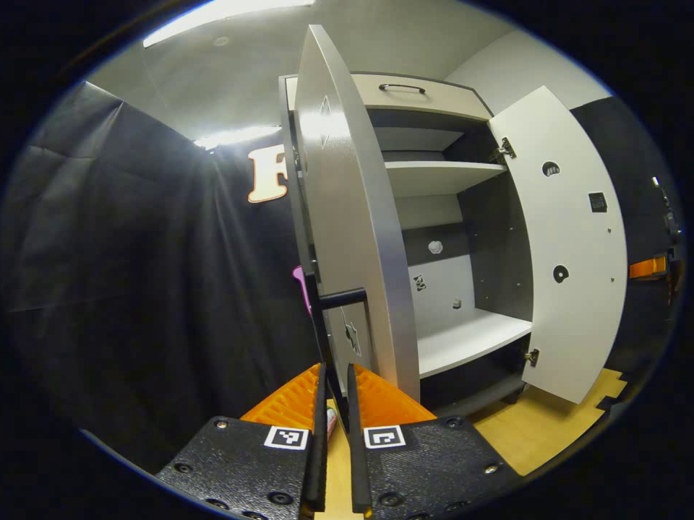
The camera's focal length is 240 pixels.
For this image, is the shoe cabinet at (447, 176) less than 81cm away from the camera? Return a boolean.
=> true
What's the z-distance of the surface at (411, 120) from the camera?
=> 35cm
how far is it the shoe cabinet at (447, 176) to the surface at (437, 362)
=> 40cm
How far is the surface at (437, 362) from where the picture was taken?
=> 37cm
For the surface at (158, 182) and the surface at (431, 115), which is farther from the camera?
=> the surface at (158, 182)
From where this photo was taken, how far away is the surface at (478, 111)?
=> 33cm
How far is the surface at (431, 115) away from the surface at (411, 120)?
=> 4cm
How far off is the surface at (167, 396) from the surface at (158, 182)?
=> 66cm
